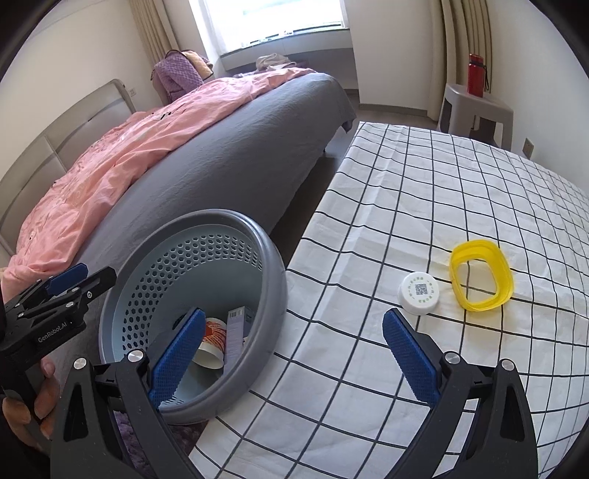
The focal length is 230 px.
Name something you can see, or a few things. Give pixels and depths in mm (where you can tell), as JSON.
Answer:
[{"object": "pink quilt", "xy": [121, 162], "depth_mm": 383}, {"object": "white round lid", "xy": [418, 293], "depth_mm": 173}, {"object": "checked tablecloth", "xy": [423, 192], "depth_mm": 263}, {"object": "yellow plastic ring", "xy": [480, 275]}]

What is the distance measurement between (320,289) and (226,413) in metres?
0.142

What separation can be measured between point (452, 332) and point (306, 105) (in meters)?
0.751

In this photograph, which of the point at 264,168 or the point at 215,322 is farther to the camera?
the point at 264,168

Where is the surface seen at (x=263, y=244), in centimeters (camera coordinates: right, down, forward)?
(-3.1, -0.2, 22.0)

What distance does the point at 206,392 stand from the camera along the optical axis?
0.449ft

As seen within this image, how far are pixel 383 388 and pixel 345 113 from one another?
44.10 inches

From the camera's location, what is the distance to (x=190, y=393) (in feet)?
0.872

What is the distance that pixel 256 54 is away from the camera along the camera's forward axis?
1644 mm

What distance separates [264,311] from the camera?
17.4 cm

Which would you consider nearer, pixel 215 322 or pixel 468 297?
pixel 468 297

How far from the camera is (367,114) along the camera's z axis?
4.965ft

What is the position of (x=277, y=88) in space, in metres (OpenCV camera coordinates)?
(-0.061, -0.562, 0.664)

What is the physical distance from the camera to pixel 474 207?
0.228 m

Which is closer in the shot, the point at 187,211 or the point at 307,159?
the point at 187,211

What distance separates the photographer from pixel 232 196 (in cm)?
46.1

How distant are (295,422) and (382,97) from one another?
80.18 inches

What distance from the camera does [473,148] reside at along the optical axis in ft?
1.011
